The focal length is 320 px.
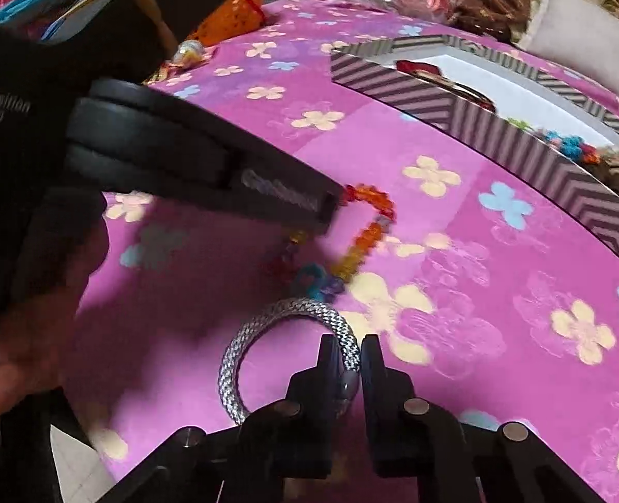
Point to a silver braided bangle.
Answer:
(286, 311)

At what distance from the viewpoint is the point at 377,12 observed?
2.170 feet

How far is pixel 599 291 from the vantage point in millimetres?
129

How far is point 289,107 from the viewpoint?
269mm

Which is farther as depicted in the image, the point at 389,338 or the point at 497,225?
the point at 497,225

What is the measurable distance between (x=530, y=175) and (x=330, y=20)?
58.3cm

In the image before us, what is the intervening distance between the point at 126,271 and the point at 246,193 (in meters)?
0.130

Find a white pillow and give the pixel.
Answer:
[593, 36]

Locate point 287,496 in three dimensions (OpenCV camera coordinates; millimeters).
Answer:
(-10, 89, 91)

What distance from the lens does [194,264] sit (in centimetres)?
16.3

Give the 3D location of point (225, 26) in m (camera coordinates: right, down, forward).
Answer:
(-0.172, -0.429, 0.484)

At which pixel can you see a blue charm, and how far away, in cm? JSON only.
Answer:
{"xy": [311, 277], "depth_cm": 14.9}

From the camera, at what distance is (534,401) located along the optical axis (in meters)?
0.101

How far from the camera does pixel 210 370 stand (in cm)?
12.6

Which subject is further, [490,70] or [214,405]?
[490,70]

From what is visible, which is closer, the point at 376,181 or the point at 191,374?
the point at 191,374

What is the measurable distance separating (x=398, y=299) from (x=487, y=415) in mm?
66

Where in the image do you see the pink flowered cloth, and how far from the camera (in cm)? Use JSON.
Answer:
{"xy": [443, 311], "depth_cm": 13.5}

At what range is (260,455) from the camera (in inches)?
2.36

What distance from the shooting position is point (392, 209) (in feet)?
0.575

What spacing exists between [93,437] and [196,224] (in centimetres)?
13.1
